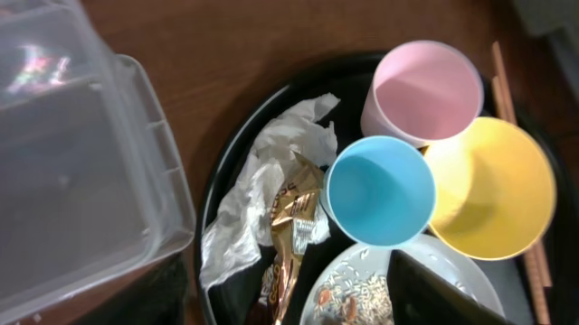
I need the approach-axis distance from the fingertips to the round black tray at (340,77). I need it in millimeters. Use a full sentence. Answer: Along the gripper's pointing direction, the round black tray at (340,77) lies ahead of the fingertips by 228 millimeters.
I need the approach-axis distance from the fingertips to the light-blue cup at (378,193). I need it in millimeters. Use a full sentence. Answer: Along the gripper's pointing direction, the light-blue cup at (378,193) lies ahead of the fingertips by 161 millimeters.
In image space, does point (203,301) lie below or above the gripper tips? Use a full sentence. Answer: In the 2D image, point (203,301) is below the gripper tips.
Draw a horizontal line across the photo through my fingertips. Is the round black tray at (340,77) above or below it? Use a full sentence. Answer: In the photo, the round black tray at (340,77) is above the fingertips.
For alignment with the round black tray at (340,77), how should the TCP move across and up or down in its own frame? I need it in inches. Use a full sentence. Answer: In gripper coordinates, pointing the fingers straight at the round black tray at (340,77) calls for a shift of 2.0 inches to the right and 0.8 inches up.
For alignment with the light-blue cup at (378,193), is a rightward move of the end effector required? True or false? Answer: true
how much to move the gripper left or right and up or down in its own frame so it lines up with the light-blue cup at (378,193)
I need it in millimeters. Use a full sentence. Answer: To line the gripper up with the light-blue cup at (378,193) in its own frame, it should move 82 millimeters to the right and 72 millimeters down.
